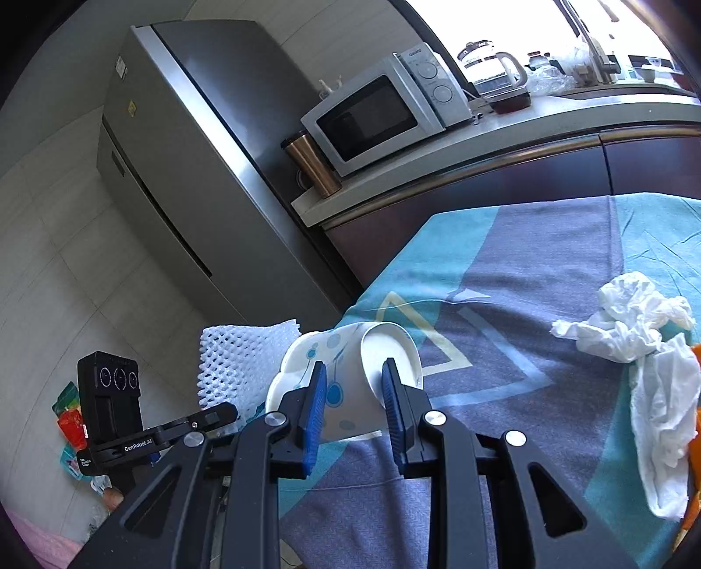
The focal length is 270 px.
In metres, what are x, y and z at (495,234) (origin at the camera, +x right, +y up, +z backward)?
(0.171, 0.082, -0.282)

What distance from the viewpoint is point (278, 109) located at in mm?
701

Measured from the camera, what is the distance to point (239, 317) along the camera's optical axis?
1112 millimetres

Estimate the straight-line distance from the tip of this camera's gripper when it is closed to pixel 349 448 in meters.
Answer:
0.10

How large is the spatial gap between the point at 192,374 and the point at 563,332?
1.53 m

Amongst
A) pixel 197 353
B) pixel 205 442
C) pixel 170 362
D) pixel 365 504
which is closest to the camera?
pixel 205 442

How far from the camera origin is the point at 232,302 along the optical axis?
3.387 feet

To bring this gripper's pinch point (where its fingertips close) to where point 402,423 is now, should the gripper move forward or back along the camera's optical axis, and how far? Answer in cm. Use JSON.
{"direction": "back", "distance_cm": 5.4}

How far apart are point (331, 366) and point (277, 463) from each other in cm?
6.6

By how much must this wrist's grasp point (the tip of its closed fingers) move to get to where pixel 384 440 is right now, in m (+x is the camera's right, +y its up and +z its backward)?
(0.022, -0.064, -0.047)

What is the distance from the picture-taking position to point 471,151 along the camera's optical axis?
0.41 m

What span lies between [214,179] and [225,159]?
0.08m

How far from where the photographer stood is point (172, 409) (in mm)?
1096

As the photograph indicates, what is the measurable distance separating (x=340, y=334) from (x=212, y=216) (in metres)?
0.76

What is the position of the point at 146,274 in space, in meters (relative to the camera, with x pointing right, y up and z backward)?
(-1.078, 0.153, -1.096)

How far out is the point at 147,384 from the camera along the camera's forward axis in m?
1.02

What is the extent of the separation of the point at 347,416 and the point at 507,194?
523mm

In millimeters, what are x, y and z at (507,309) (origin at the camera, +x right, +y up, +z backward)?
(126, -5, -193)

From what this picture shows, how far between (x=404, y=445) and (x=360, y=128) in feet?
2.59

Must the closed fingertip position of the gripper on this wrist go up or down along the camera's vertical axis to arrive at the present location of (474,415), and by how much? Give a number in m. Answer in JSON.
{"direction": "down", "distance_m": 0.037}

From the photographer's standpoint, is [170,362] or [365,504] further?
[170,362]

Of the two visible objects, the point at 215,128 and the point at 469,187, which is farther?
the point at 215,128

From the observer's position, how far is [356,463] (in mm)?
174

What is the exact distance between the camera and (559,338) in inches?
5.83

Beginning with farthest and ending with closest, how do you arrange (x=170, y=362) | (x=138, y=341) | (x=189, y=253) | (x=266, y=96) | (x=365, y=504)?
(x=170, y=362), (x=138, y=341), (x=189, y=253), (x=266, y=96), (x=365, y=504)

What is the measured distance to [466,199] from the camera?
19.30 inches

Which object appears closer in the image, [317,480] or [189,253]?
[317,480]
